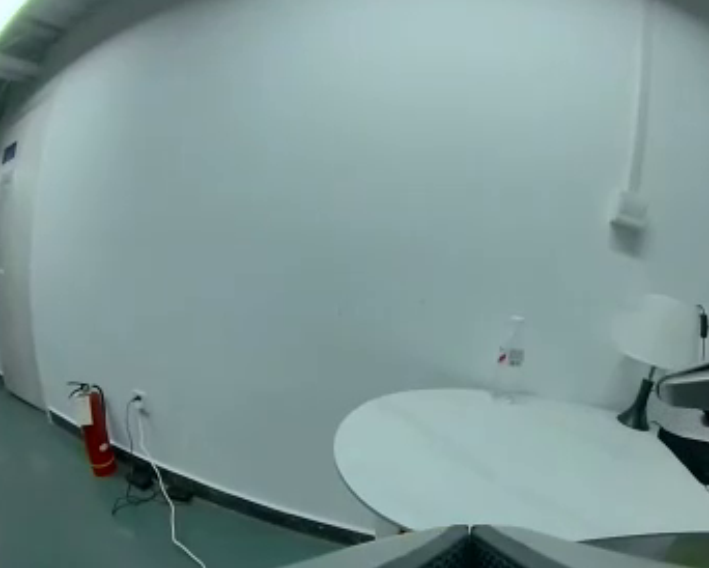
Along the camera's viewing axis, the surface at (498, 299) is 31.0 in out.
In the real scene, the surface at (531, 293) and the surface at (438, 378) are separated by 14.1 in, point to point.
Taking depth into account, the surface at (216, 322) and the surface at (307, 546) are 35.1 in apart.
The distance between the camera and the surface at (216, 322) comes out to 44.7 in.
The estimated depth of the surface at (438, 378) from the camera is 33.2 in.
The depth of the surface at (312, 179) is 39.2 in.
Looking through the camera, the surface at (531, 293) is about 29.7 in away.
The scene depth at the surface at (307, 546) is 38.3 in.
